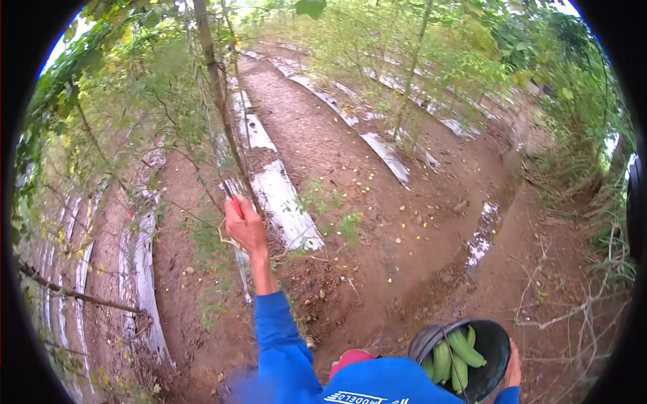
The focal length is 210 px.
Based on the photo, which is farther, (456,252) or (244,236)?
(456,252)

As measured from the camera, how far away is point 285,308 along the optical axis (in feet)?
1.315

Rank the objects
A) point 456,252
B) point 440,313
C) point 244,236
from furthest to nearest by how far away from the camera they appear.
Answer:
point 456,252 → point 440,313 → point 244,236

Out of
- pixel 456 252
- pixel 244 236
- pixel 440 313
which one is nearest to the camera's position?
pixel 244 236

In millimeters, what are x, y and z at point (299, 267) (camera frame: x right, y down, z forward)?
(-176, 356, 1254)

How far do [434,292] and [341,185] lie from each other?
120.9 centimetres

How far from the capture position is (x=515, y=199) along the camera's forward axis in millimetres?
1941

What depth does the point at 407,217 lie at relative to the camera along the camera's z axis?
157.6cm

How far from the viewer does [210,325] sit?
113.3 centimetres

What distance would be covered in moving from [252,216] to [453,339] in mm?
675

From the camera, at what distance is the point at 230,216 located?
0.381 meters

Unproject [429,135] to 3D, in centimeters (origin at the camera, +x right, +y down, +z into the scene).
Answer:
(130.2, -96.4, 229.5)

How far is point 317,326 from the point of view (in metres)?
1.106

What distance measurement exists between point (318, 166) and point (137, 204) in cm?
213.3

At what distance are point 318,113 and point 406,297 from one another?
241.0 centimetres

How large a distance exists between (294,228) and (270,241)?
0.664ft

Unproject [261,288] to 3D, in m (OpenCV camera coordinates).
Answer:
(-0.140, 0.162, 0.397)

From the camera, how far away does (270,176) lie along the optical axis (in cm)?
175.5

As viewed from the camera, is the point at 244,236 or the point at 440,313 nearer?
the point at 244,236

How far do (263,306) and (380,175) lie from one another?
66.43 inches

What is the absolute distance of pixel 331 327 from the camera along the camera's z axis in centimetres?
113.7

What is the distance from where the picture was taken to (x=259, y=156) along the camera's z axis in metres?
1.886
